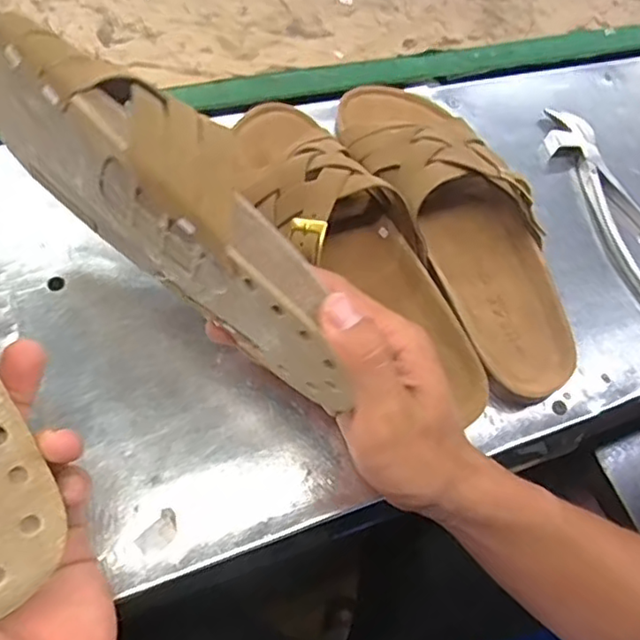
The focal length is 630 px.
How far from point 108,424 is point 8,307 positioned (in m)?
0.096

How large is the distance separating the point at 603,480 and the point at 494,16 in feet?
1.616

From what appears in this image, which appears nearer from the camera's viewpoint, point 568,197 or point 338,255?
point 338,255

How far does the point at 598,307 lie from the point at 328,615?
29.16 inches

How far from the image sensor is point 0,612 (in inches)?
9.63

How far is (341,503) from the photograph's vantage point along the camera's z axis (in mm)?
367

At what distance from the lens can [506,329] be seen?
42.3cm

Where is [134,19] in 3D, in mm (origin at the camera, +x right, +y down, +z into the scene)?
(-142, -232, 519)

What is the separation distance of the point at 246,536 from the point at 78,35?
388mm

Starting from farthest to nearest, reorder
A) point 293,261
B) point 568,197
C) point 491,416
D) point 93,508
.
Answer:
point 568,197
point 491,416
point 93,508
point 293,261

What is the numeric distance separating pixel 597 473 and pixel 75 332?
55.9 cm

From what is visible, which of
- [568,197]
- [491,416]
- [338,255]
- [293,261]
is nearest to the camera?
[293,261]

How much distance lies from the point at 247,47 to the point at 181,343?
0.867ft

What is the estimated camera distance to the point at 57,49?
304mm

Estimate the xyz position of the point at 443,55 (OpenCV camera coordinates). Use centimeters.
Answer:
(10.8, -22.9, 55.3)

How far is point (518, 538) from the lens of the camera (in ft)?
1.058

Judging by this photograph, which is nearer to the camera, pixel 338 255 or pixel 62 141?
pixel 62 141

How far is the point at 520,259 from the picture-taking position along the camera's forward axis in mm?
440

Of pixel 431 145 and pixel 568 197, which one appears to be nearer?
pixel 431 145

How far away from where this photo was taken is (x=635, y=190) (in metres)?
0.504

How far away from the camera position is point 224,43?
1.711 feet

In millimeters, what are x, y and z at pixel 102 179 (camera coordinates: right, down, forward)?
(-108, -70, 332)

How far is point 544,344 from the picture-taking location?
0.417 metres
